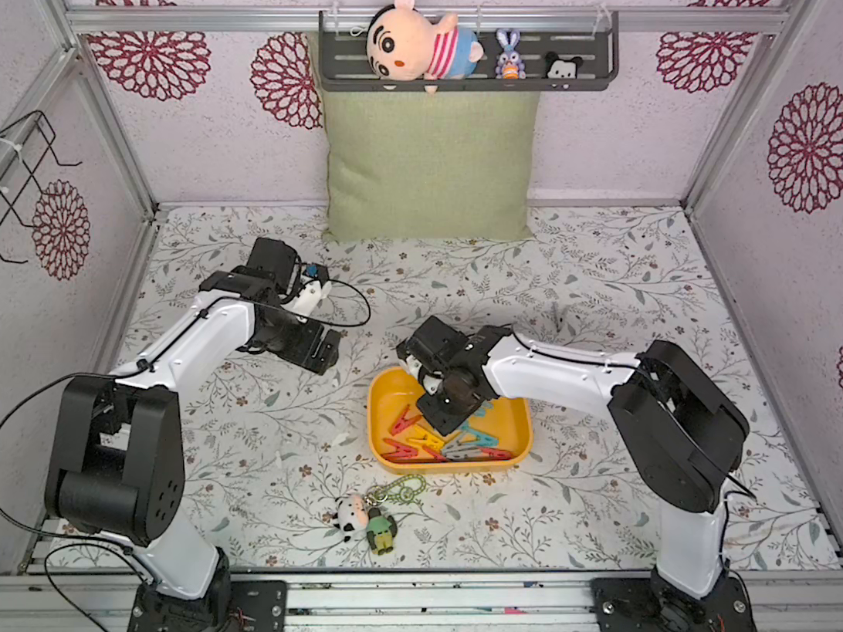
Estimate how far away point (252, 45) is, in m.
1.011
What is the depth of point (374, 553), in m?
0.795
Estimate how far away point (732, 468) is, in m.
0.515
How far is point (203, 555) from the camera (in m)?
0.638
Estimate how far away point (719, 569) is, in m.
0.641
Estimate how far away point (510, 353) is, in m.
0.650
